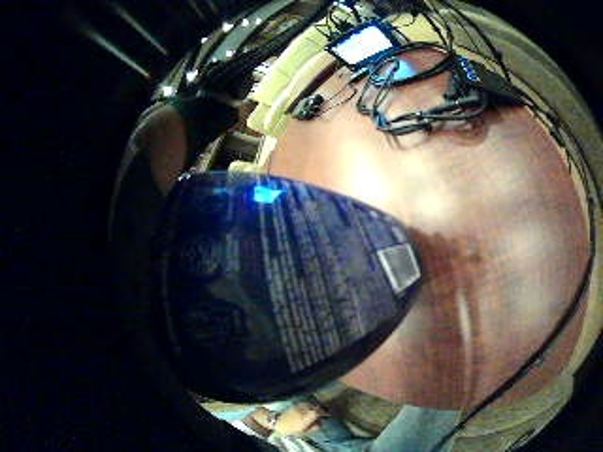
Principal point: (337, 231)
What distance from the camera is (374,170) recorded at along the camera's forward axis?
0.567 feet

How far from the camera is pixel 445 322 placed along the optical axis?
3.87 inches

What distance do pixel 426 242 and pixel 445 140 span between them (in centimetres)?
11.0

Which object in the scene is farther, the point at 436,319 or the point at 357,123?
the point at 357,123

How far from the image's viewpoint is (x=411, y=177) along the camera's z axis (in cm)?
13.7

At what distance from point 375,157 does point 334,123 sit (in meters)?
0.15

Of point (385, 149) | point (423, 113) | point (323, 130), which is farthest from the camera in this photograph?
point (323, 130)

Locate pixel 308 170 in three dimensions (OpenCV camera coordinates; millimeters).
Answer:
(-63, -131, 291)

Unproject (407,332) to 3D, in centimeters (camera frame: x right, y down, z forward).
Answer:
(7.8, 11.2, 12.4)

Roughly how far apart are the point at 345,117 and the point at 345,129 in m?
0.03

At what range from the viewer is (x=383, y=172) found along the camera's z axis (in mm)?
163

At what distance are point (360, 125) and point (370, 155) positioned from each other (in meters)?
0.07

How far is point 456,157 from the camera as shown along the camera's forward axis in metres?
0.10

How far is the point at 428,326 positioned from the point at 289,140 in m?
0.55

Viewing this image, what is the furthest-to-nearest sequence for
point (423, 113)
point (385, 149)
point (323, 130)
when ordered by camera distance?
1. point (323, 130)
2. point (385, 149)
3. point (423, 113)

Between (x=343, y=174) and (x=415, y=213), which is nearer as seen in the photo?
(x=415, y=213)

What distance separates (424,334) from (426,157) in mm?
187

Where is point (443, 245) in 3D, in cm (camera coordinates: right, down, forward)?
(9.9, 1.4, 11.2)

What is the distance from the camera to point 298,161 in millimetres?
331

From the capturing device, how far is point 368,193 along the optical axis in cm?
17.8

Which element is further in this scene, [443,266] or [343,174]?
[343,174]

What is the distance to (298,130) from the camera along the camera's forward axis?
360 millimetres

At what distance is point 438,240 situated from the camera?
116mm
